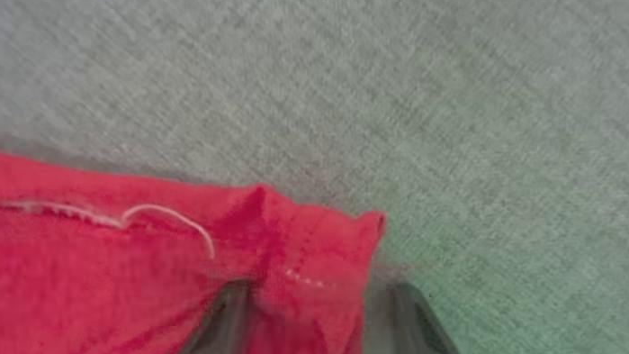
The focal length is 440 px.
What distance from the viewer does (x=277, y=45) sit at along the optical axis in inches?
4.59

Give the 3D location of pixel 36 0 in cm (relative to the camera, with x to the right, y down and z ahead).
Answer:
(-7.2, -4.5, 11.6)

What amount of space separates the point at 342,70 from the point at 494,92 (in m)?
0.04

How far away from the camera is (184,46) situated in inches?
4.56

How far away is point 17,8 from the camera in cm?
11.6

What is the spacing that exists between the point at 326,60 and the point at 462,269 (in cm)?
6.4

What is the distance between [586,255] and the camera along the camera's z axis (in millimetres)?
113

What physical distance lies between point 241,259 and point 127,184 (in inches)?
1.29

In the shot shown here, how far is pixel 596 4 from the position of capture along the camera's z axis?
122mm

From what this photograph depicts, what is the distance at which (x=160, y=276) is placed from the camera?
106 mm

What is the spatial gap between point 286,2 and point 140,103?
0.149ft

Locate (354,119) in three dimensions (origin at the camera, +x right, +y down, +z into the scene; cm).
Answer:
(1.0, -1.4, 11.5)

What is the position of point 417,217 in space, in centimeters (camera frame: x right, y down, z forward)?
(2.6, 1.0, 11.3)

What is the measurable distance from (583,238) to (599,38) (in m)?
0.05

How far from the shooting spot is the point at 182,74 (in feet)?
0.38

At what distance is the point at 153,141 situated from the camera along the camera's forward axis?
113mm

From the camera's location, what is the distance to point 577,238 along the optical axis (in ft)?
0.37
